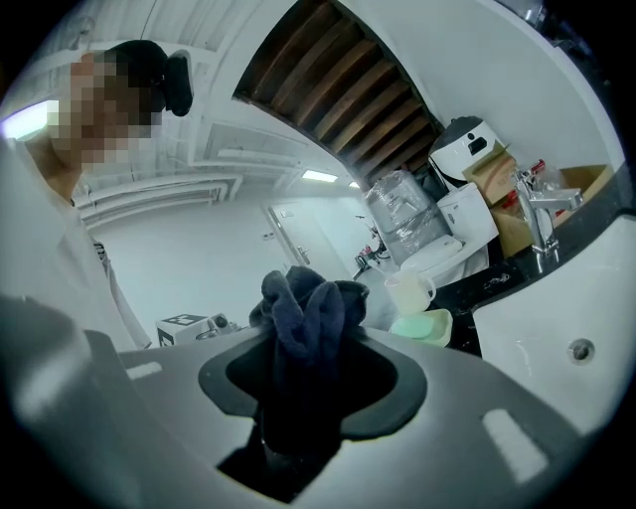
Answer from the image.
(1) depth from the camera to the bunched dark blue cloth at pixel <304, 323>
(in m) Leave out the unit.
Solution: 0.079
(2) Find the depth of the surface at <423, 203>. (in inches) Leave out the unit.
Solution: 40.2
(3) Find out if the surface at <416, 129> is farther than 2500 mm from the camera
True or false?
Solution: false
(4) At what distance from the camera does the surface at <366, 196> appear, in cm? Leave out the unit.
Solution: 128.0
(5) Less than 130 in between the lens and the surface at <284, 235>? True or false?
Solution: true
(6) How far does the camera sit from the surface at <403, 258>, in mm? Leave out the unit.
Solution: 1215
